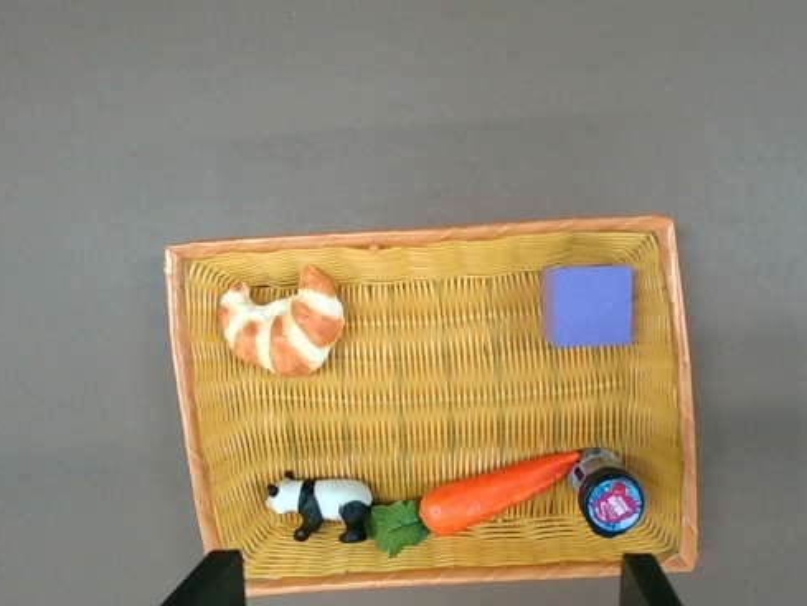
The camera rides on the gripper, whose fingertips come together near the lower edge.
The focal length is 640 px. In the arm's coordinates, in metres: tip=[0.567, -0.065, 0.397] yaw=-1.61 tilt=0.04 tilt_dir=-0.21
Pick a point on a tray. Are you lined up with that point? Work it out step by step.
Tray: pixel (443, 387)
Going straight down, the gripper lands at: (458, 397)
Offset right in the image ≈ -0.014 m
Offset up in the image ≈ 0.009 m
Image right, in the arm's axes = (cos(yaw), sin(yaw)) = (cos(-1.61), sin(-1.61)) = (-0.039, -0.999)
Image up, in the arm's axes = (-sin(yaw), cos(yaw)) = (0.999, -0.039)
Move = offset right × image right + offset up × image up = -0.014 × (-0.039, -0.999) + 0.009 × (0.999, -0.039) = (0.010, 0.014) m
Goal = tip + move = (0.567, -0.065) + (0.010, 0.014) = (0.577, -0.051) m
Length of the move = √(0.010² + 0.014²) = 0.017 m
Lined up (within 0.02 m)? 0.017 < 0.02, so yes
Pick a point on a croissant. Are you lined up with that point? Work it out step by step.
Croissant: pixel (286, 334)
Going straight down, the gripper lands at: (458, 397)
Offset right in the image ≈ -0.135 m
Offset up in the image ≈ 0.059 m
Image right, in the arm's axes = (cos(yaw), sin(yaw)) = (cos(-1.61), sin(-1.61)) = (-0.039, -0.999)
Image up, in the arm's axes = (-sin(yaw), cos(yaw)) = (0.999, -0.039)
Move = offset right × image right + offset up × image up = -0.135 × (-0.039, -0.999) + 0.059 × (0.999, -0.039) = (0.064, 0.133) m
Goal = tip + move = (0.567, -0.065) + (0.064, 0.133) = (0.631, 0.068) m
Length of the move = √(0.064² + 0.133²) = 0.148 m
Lined up (within 0.02 m)? 0.148 ≥ 0.02, so no
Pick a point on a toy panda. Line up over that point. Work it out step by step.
Toy panda: pixel (322, 499)
Going straight down, the gripper lands at: (458, 397)
Offset right in the image ≈ -0.116 m
Offset up in the image ≈ -0.081 m
Image right, in the arm's axes = (cos(yaw), sin(yaw)) = (cos(-1.61), sin(-1.61)) = (-0.039, -0.999)
Image up, in the arm's axes = (-sin(yaw), cos(yaw)) = (0.999, -0.039)
Move = offset right × image right + offset up × image up = -0.116 × (-0.039, -0.999) + (-0.081) × (0.999, -0.039) = (-0.076, 0.119) m
Goal = tip + move = (0.567, -0.065) + (-0.076, 0.119) = (0.491, 0.054) m
Length of the move = √((-0.076)² + 0.119²) = 0.141 m
Lined up to begin with (within 0.02 m)? 0.141 ≥ 0.02, so no
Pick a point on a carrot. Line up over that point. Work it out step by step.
Carrot: pixel (457, 506)
Going straight down, the gripper lands at: (458, 397)
Offset right in the image ≈ -0.003 m
Offset up in the image ≈ -0.087 m
Image right, in the arm's axes = (cos(yaw), sin(yaw)) = (cos(-1.61), sin(-1.61)) = (-0.039, -0.999)
Image up, in the arm's axes = (-sin(yaw), cos(yaw)) = (0.999, -0.039)
Move = offset right × image right + offset up × image up = -0.003 × (-0.039, -0.999) + (-0.087) × (0.999, -0.039) = (-0.087, 0.006) m
Goal = tip + move = (0.567, -0.065) + (-0.087, 0.006) = (0.480, -0.059) m
Length of the move = √((-0.087)² + 0.006²) = 0.087 m
Lined up to begin with (within 0.02 m)? 0.087 ≥ 0.02, so no
